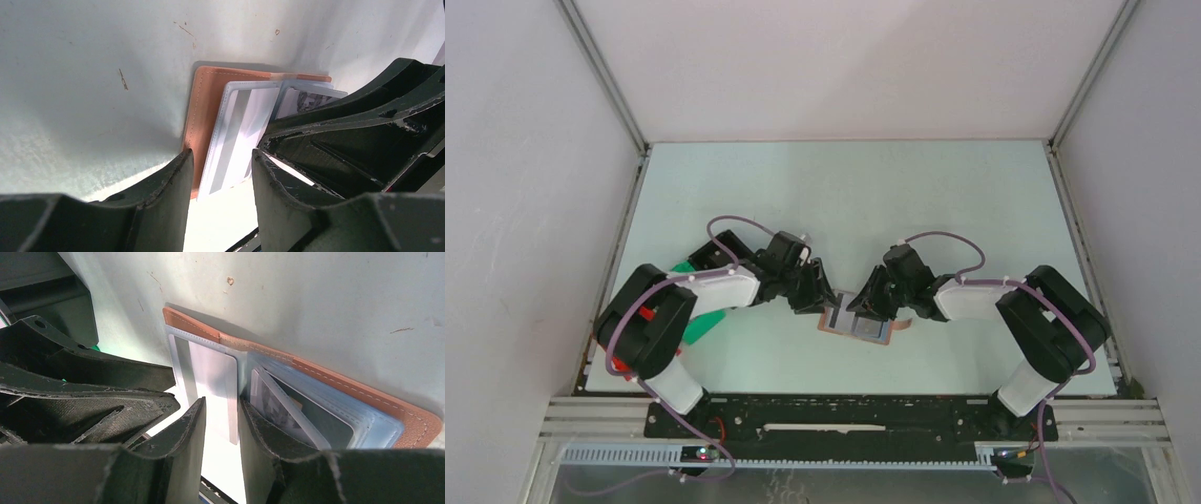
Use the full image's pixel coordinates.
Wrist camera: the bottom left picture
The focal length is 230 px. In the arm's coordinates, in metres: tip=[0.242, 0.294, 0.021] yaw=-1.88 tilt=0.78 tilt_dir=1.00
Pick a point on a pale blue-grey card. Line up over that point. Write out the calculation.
Pale blue-grey card: pixel (210, 375)
Spot straight below the gripper: (230, 397)
Offset right in the image ≈ -0.018 m
Offset up in the image ≈ 0.010 m
Image right, in the arm's axes = (cos(yaw), sin(yaw)) = (cos(-1.88), sin(-1.88)) = (-0.304, -0.953)
Image up, in the arm's axes = (-sin(yaw), cos(yaw)) = (0.953, -0.304)
Move = offset right × image right + offset up × image up = -0.018 × (-0.304, -0.953) + 0.010 × (0.953, -0.304) = (0.015, 0.014) m
New position = tip + move = (0.242, 0.294) + (0.015, 0.014) = (0.257, 0.308) m
Length of the move = √(0.015² + 0.014²) = 0.021 m
Lined up before moving (within 0.02 m)? 0.021 ≥ 0.02, so no
